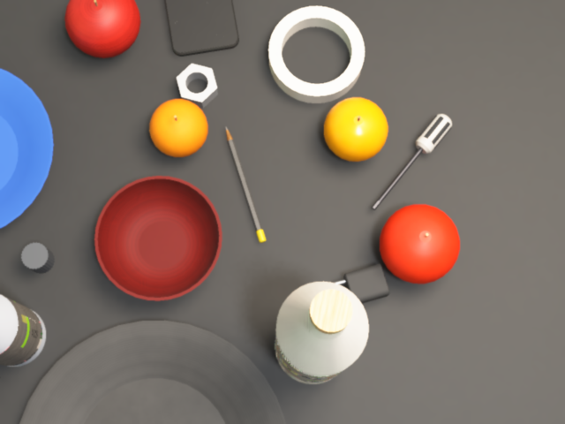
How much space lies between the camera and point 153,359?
0.939 meters

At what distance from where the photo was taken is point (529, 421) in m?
0.940

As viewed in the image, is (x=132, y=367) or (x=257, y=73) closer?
(x=132, y=367)

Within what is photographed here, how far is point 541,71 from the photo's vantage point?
3.357 ft

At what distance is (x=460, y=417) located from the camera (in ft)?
3.084

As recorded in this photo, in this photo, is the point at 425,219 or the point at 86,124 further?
the point at 86,124

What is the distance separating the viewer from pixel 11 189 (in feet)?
3.208

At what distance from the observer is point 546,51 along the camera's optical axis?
1.028 m

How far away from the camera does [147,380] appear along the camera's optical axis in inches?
37.00

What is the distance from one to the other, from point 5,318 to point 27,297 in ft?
0.462

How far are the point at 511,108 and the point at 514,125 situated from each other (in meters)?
0.020

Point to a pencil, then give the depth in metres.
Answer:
(245, 188), 0.982 metres

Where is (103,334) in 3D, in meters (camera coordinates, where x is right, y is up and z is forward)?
(-0.178, -0.122, 0.936)

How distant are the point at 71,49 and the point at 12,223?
20.0 cm

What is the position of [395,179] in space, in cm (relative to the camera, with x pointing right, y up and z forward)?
(11.8, 3.4, 98.0)

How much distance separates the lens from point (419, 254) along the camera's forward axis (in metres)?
0.904

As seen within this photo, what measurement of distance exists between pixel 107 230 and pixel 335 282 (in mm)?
237
